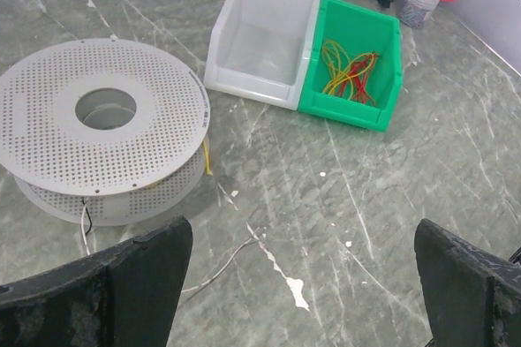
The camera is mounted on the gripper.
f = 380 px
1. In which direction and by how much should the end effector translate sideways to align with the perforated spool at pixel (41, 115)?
253 mm to the left.
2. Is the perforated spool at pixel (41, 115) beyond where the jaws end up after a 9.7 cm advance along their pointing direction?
Yes.
